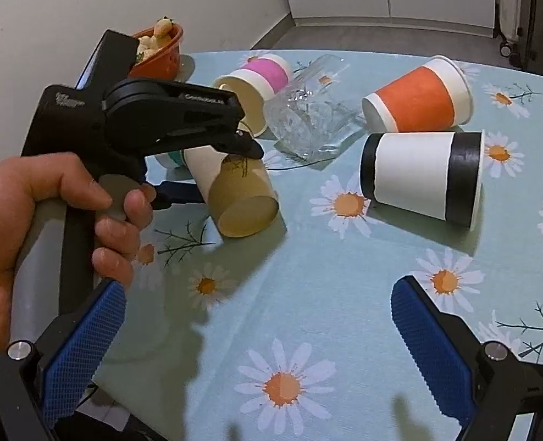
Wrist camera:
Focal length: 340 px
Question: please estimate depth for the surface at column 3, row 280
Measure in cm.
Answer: 11.0

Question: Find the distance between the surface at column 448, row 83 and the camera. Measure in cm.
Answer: 25.2

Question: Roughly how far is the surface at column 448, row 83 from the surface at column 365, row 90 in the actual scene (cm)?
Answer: 9.6

